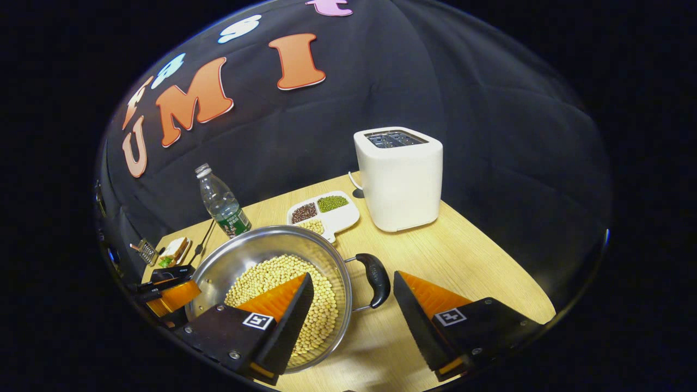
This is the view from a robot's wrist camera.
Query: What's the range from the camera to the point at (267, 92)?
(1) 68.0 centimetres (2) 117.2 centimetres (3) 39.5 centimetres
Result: 3
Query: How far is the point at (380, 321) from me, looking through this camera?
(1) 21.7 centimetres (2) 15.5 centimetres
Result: 2
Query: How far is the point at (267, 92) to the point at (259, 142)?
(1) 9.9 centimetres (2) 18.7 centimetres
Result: 2
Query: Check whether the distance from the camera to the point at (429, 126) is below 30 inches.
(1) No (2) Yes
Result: 2
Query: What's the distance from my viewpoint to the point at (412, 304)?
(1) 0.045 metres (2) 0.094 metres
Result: 2
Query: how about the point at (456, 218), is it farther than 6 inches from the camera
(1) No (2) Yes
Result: 2
